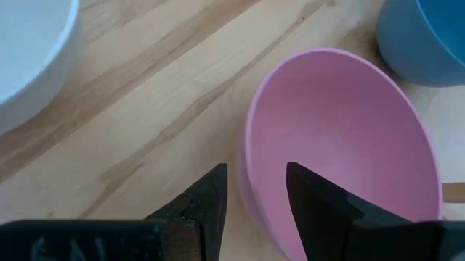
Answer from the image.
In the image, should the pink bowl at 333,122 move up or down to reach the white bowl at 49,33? up
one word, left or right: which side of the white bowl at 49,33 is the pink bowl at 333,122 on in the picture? right
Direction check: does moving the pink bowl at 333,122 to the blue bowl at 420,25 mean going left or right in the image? right
